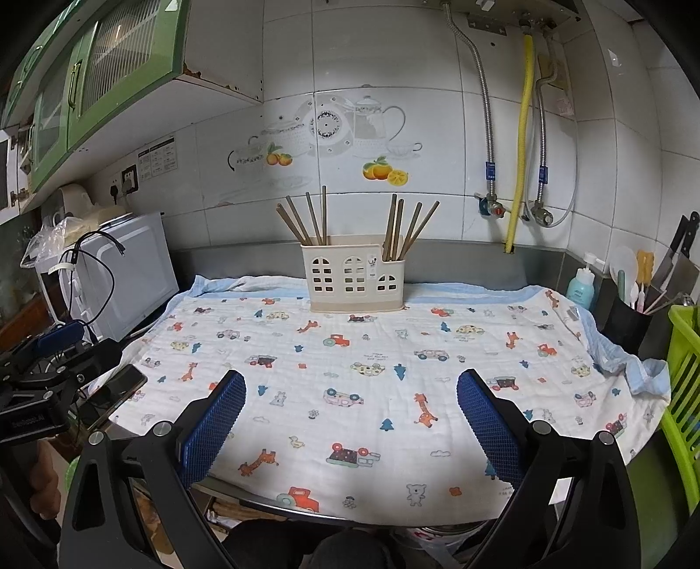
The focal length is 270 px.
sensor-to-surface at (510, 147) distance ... 46 cm
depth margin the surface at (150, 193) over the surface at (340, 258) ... 12 cm
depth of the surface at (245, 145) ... 54 cm
